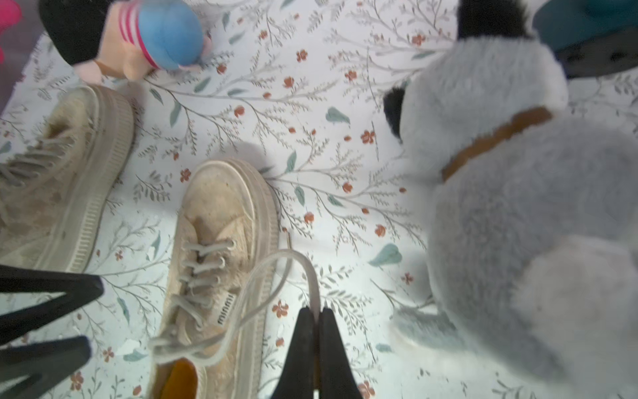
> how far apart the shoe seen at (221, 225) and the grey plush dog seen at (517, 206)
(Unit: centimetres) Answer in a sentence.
I get 22.3 centimetres.
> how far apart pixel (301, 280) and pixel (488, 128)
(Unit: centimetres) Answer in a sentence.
I get 20.3 centimetres.
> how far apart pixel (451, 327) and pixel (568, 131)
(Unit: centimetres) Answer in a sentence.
I get 13.0 centimetres.
